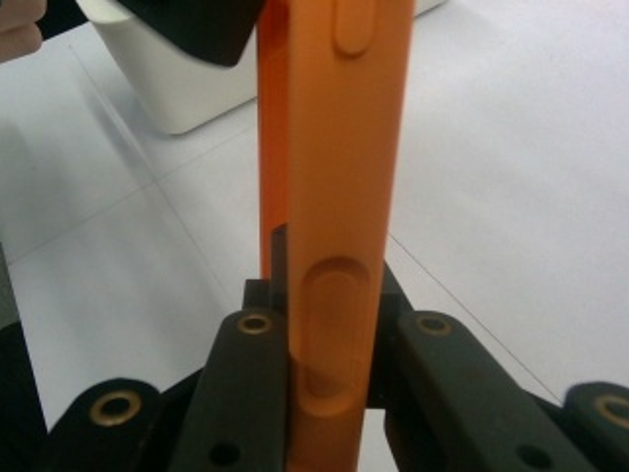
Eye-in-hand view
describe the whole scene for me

A black two-fingered gripper is closed around a long orange piece with rounded recesses on its face. Behind it is a white surface with thin lines running across it, and a white container with rounded corners sits near the top left. Part of a black object hangs in at the top, and a bit of someone's hand shows at the upper left edge.

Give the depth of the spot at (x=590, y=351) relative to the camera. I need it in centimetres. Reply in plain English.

Around 19.7 cm.

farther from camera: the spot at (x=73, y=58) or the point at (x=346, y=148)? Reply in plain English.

It's the spot at (x=73, y=58).

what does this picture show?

A wrist-camera view of black gripper fingers around an upright orange part, over a white surface with a white container in the background.

